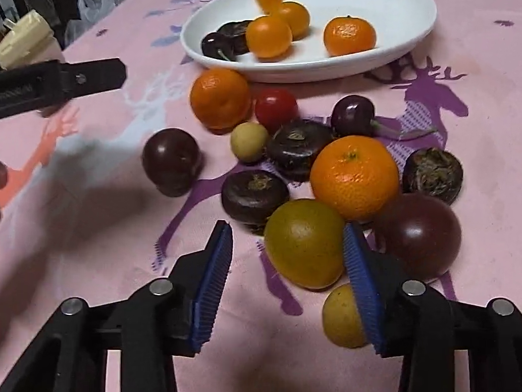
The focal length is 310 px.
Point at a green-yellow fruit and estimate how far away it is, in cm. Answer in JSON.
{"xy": [305, 243], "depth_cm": 12.2}
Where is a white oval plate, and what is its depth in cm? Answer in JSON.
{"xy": [388, 8], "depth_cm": 30.3}
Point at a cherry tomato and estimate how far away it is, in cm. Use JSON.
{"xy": [275, 108], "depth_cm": 19.8}
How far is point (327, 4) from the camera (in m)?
0.340
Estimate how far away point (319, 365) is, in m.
0.110
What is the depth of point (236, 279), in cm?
14.6
